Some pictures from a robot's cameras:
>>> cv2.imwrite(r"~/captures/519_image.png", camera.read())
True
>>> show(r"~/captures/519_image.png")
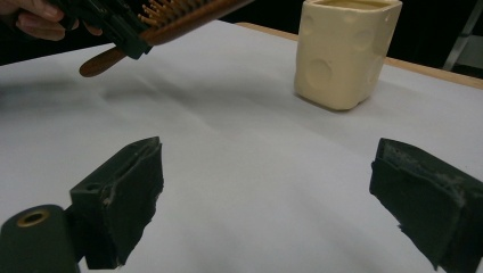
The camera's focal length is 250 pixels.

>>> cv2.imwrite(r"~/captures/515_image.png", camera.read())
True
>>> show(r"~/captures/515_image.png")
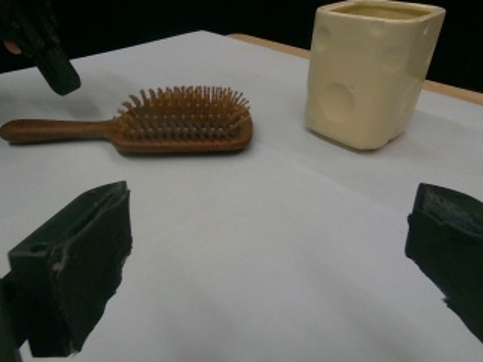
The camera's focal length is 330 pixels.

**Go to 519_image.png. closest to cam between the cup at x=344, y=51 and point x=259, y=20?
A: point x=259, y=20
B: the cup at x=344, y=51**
B

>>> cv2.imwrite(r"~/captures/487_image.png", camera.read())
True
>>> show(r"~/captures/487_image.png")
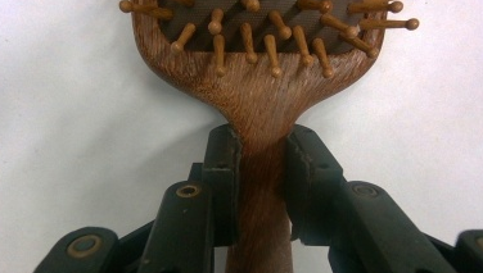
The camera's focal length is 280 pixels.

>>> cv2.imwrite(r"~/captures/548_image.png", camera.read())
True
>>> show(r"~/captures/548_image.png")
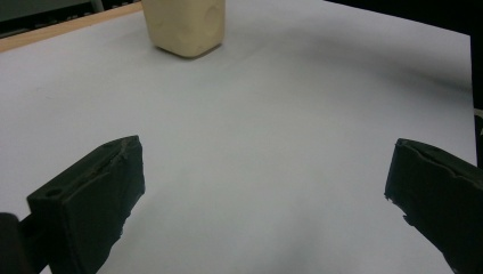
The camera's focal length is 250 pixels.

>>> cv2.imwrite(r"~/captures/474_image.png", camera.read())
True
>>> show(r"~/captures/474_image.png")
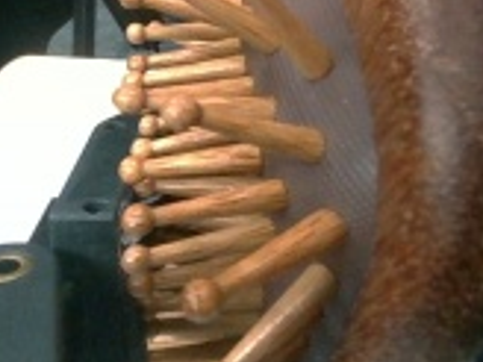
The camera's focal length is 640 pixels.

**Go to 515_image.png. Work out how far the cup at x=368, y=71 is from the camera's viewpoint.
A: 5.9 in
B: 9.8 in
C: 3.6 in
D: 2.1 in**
B

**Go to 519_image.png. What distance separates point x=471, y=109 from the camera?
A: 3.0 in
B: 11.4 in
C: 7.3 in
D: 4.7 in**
B

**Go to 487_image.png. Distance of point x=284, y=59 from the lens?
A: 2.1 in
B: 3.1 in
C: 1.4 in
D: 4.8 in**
B

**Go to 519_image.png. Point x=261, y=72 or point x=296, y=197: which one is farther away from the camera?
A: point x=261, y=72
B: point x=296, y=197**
A

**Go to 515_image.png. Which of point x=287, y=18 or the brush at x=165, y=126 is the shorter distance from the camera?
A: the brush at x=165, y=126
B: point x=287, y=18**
A

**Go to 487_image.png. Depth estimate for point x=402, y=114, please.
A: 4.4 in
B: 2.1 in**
A

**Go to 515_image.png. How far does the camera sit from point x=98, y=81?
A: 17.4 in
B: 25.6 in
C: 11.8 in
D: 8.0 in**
A

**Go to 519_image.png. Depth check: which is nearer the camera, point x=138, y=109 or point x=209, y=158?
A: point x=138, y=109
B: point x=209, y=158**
B

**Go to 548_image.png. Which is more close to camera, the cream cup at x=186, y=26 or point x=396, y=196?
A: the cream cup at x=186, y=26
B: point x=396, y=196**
B

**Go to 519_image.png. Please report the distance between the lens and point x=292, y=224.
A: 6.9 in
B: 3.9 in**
A

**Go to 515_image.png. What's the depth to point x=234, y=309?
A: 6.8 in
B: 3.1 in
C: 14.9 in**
A

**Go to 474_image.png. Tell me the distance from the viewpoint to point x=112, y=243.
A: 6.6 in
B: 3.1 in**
B

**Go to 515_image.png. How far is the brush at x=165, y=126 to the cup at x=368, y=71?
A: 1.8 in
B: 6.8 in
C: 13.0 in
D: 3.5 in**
B

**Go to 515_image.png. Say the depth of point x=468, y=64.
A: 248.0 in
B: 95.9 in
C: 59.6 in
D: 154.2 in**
C

